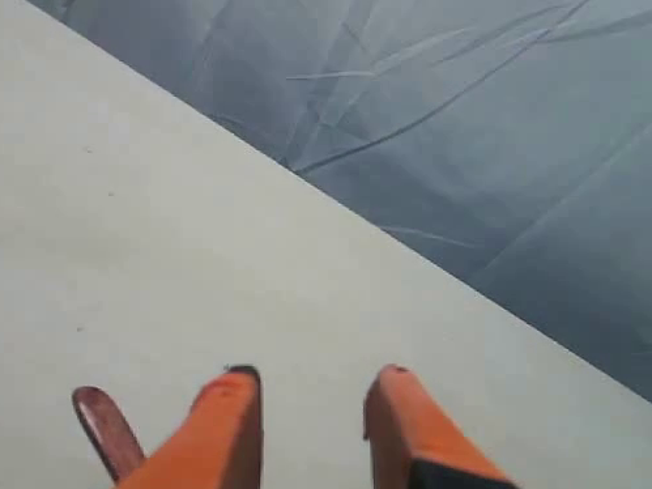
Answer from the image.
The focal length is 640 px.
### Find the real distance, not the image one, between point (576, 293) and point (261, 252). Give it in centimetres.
About 44.7 centimetres.

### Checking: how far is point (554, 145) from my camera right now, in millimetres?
About 658 millimetres.

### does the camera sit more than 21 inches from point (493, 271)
Yes.

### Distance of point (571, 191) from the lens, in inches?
About 26.8 inches.

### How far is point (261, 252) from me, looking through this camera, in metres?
About 0.454 metres.

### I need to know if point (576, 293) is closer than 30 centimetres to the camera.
No.

